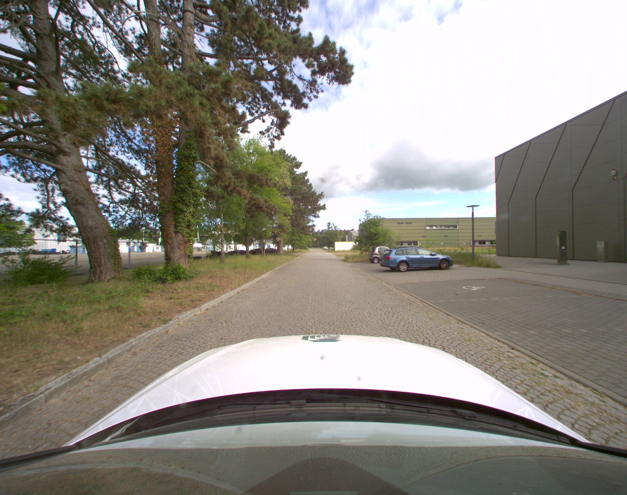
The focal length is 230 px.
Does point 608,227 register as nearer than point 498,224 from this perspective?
Yes

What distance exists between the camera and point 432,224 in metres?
77.1

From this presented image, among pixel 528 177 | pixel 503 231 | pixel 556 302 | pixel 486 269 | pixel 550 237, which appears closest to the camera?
pixel 556 302

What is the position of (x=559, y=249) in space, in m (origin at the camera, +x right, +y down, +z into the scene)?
(14.60, 0.21, 14.19)

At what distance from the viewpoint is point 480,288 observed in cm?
841

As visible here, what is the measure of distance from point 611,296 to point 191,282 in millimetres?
12507

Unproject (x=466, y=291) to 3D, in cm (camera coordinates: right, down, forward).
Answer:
(511, 152, 804)

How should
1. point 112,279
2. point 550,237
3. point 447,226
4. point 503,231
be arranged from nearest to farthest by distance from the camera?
point 112,279 < point 550,237 < point 503,231 < point 447,226

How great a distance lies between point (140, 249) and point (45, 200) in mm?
4388

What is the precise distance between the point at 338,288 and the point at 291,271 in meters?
6.72

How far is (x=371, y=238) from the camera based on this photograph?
25.6 m

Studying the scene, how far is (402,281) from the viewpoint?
1050cm

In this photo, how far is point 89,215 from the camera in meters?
7.69

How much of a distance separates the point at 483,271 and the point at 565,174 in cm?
1209

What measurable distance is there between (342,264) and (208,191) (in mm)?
12953

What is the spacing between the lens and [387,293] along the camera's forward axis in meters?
7.77

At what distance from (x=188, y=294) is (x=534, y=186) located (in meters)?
25.9

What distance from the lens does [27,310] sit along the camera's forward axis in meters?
4.33

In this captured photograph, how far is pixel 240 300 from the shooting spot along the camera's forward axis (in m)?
6.92

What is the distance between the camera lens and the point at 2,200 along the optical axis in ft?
33.2

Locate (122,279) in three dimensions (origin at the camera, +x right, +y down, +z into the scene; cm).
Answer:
(-677, 115, 814)

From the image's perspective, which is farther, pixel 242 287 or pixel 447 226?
pixel 447 226

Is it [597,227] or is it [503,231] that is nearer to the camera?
[597,227]
